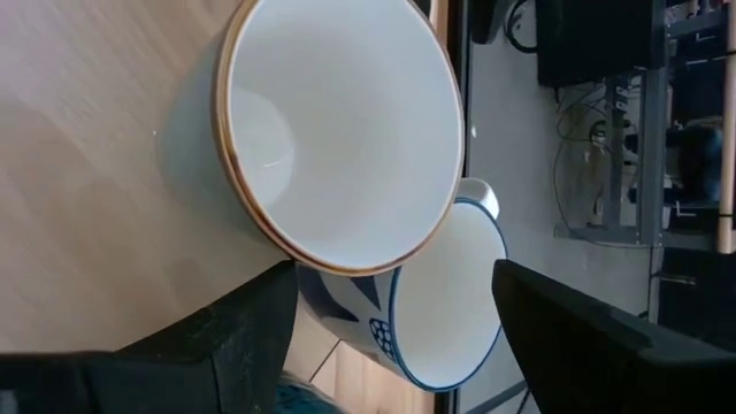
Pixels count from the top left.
What movement along the gripper's own three axes takes its tips to the blue-patterned mug at (x=443, y=300)? Give it in cm. A rough figure will do. -> To bring the fingertips to the blue-patterned mug at (x=443, y=300), the gripper must move 3 cm right, 4 cm down and 5 cm forward.
